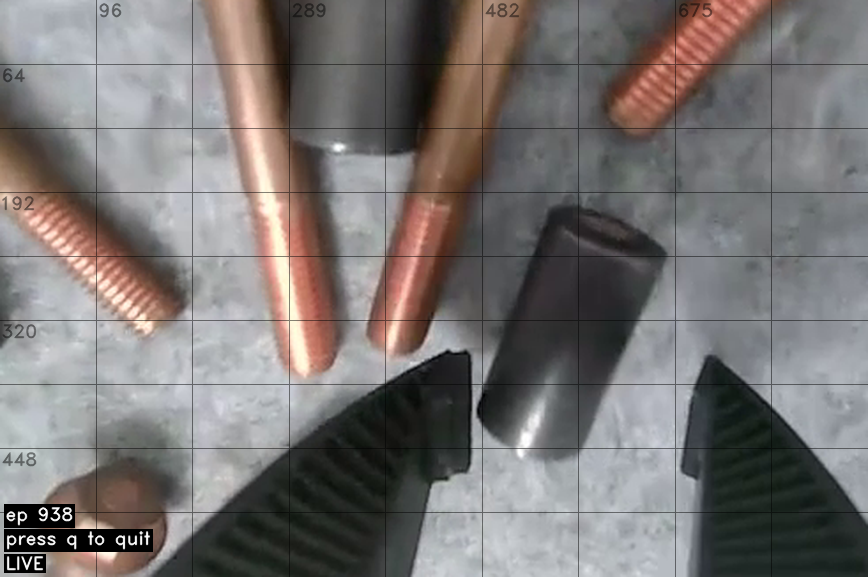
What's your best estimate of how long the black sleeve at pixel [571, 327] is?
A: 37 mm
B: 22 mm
A: 37 mm
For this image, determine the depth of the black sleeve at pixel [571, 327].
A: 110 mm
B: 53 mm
A: 110 mm
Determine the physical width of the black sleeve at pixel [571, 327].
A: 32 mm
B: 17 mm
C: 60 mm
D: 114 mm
B: 17 mm
